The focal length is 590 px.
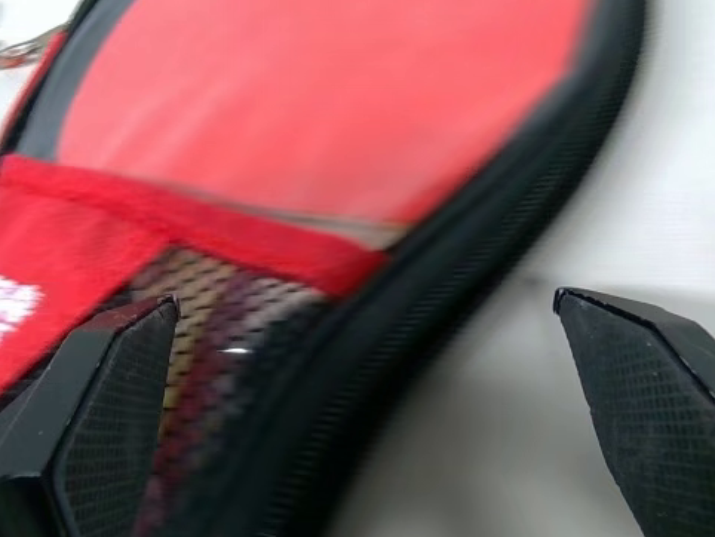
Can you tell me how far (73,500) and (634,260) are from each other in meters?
0.10

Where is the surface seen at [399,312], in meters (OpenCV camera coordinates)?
(0.008, 0.008, 0.111)

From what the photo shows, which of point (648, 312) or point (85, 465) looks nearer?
point (85, 465)

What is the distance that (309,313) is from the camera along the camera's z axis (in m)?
0.11

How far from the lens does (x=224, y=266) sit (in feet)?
0.40

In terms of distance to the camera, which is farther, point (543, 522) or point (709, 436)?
point (543, 522)

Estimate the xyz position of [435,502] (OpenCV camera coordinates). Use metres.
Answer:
(0.013, 0.040, 0.103)

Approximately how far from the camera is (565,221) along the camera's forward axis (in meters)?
0.12

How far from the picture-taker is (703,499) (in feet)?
0.23

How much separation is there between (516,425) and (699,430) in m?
0.04

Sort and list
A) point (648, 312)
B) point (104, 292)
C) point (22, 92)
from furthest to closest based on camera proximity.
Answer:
point (22, 92)
point (104, 292)
point (648, 312)

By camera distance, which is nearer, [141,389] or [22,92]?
[141,389]

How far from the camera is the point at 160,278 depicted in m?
0.12

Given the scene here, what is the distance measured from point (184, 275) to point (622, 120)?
97mm

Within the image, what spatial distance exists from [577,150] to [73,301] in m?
0.11

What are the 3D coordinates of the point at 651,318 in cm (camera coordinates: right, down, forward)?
(4.0, 0.7, 8.4)

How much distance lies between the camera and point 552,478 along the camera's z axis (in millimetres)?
101

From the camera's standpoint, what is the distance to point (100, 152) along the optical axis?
165 mm

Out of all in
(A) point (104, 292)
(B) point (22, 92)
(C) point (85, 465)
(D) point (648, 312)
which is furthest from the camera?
(B) point (22, 92)

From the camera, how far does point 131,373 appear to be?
77mm

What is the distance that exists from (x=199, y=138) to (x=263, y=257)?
53 mm

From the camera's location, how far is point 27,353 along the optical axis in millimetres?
121

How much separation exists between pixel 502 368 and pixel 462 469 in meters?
0.02
